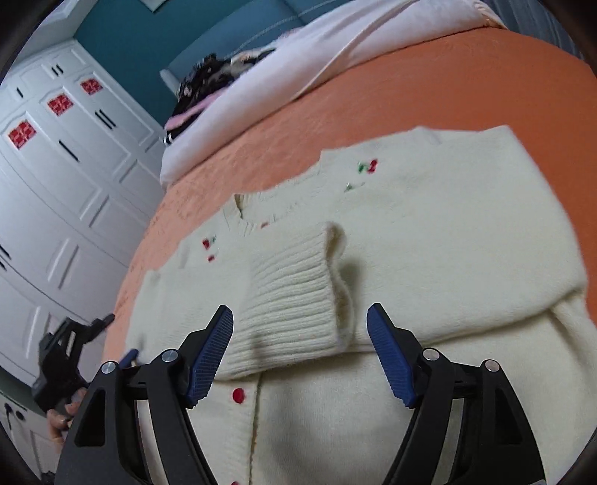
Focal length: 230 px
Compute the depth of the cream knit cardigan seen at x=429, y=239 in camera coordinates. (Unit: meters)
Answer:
It's roughly 0.135 meters from the lens.
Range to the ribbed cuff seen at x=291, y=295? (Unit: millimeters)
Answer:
It's 135 millimeters away.
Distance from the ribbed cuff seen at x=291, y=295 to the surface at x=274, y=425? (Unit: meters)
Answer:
~0.089 meters
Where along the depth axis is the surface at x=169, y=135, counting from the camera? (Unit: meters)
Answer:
About 0.723 meters from the camera.
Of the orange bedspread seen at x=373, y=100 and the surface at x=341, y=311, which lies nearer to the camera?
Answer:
The surface at x=341, y=311.
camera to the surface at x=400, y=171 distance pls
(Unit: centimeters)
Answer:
Maybe 18.1 centimeters.
